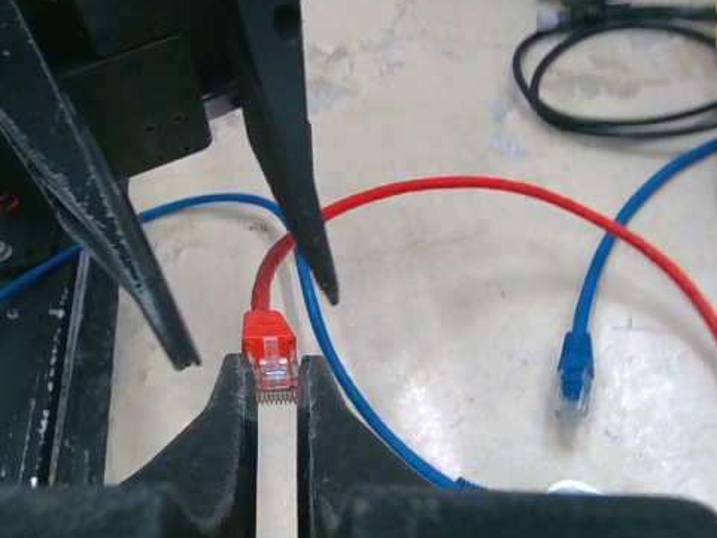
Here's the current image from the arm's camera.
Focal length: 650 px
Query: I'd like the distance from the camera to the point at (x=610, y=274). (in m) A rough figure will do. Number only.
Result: 0.34
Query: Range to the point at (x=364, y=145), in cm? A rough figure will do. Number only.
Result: 43
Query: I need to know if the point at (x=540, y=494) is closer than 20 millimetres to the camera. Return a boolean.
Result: false
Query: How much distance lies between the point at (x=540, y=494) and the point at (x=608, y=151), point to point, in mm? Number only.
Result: 391
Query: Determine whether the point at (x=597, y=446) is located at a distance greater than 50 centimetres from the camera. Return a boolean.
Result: false
